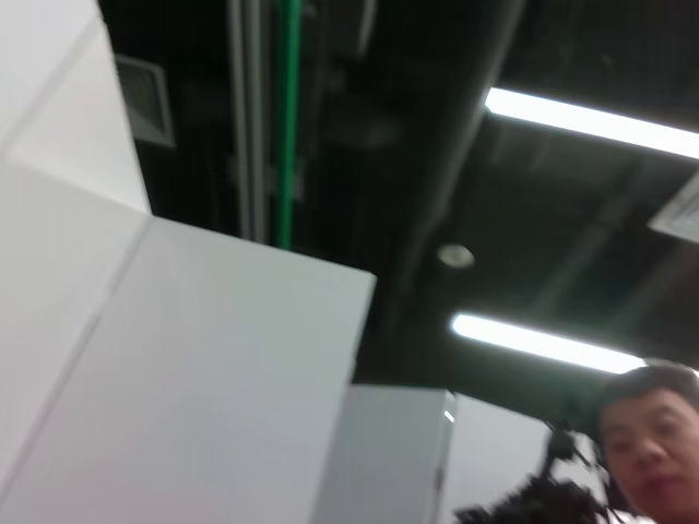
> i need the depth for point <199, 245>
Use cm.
110.4 centimeters.
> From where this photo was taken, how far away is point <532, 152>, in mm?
3132 millimeters.
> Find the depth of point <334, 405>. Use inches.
39.3 inches.
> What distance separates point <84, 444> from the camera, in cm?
90.5 centimeters.
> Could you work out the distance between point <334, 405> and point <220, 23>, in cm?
204.6 centimeters.
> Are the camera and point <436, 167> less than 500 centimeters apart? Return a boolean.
True
